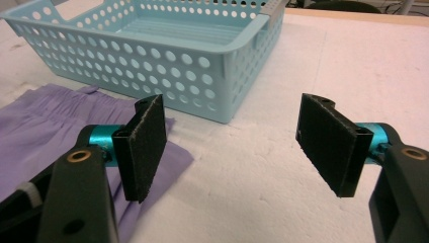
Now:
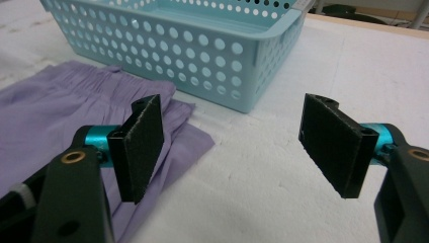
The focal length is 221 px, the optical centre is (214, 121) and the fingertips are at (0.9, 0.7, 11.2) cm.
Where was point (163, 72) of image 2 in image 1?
[139, 88]
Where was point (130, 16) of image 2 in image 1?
[97, 37]
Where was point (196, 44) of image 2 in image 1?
[165, 60]
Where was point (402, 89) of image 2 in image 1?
[385, 82]
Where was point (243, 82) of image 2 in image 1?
[216, 94]
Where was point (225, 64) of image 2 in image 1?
[196, 78]
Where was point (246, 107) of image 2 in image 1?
[225, 118]
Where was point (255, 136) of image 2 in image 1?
[235, 147]
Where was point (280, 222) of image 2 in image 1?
[261, 238]
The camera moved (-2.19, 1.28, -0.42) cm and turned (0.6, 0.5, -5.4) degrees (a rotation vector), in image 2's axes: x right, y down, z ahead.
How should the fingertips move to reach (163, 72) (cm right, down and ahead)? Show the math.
In image 1: (139, 88)
Lens distortion: small
Corrected for the turn = (139, 88) rotated by (-0.6, -0.5, 5.4) degrees = (140, 83)
Disparity in x = 140 - 163 = -23 px
Pixels from centre = 140 - 214 = -74 px
Depth = (focal length · move right - pixels from centre · move ahead) / disparity = (221 · (-2.19) - (-74) · (-0.42)) / (-23) = (-483.99 - 31.08) / (-23) = -515.07 / (-23) = 22.4 cm
Right of the camera = (x - centre x) · depth / focal length = (163 - 214) · 22.4 / 221 = -5.2 cm
Down from the camera = (y - centre y) · depth / focal length = (72 - 121) · 22.4 / 221 = -5.0 cm
Offset = (right, down, depth) - fingertips = (-5.2, -5.0, 22.4) - (0.9, 0.7, 11.2) = (-6.1, -5.7, 11.2) cm
Between the fingers? no
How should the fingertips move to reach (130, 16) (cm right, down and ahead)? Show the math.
In image 1: (97, 37)
Lens distortion: small
Corrected for the turn = (97, 37) rotated by (-0.6, -0.5, 5.4) degrees = (103, 29)
Disparity in x = 103 - 130 = -27 px
Pixels from centre = 103 - 214 = -111 px
Depth = (focal length · move right - pixels from centre · move ahead) / disparity = (221 · (-2.19) - (-111) · (-0.42)) / (-27) = (-483.99 - 46.62) / (-27) = -530.61 / (-27) = 19.7 cm
Right of the camera = (x - centre x) · depth / focal length = (130 - 214) · 19.7 / 221 = -7.5 cm
Down from the camera = (y - centre y) · depth / focal length = (16 - 121) · 19.7 / 221 = -9.4 cm
Offset = (right, down, depth) - fingertips = (-7.5, -9.4, 19.7) - (0.9, 0.7, 11.2) = (-8.4, -10.1, 8.5) cm
Between the fingers? no
